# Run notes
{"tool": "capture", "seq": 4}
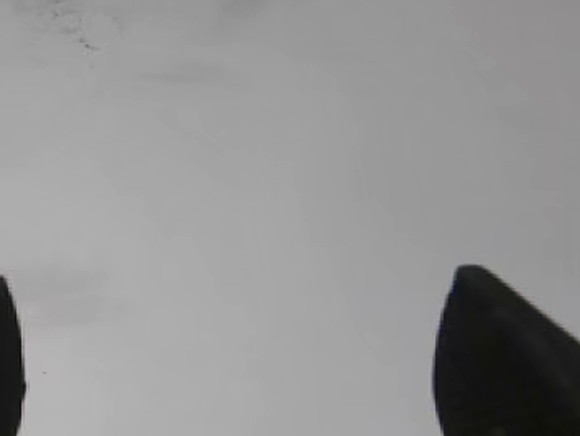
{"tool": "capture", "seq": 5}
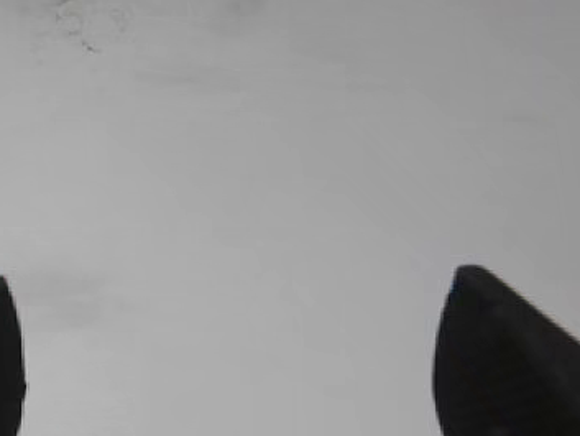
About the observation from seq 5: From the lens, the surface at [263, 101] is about 17.5 inches away.
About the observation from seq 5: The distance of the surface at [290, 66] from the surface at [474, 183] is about 4.8 inches.
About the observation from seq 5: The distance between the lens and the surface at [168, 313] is 14.2 inches.
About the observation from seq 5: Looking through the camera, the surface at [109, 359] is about 13.5 inches away.
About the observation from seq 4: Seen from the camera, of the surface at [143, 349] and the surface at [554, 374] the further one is the surface at [143, 349].
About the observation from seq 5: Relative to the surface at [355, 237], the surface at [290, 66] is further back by 2.5 inches.
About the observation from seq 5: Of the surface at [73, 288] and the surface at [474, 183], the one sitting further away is the surface at [474, 183].
